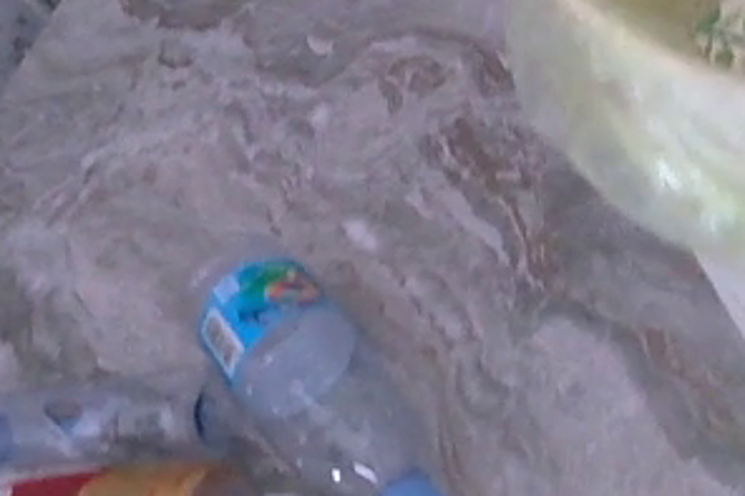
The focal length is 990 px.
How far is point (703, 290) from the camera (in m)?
0.48
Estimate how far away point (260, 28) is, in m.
0.77
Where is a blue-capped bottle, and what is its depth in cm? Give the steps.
Pixel: (310, 381)
Opposite edges: (264, 443), (376, 350)
Size in the image = sqrt((376 - 264)^2 + (443 - 350)^2) = 146 px
Real size ≈ 7.2 cm
Distance from the camera = focal length * real size / size in the image = 990 * 7.2 / 146 = 48.8 cm
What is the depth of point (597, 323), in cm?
49.5
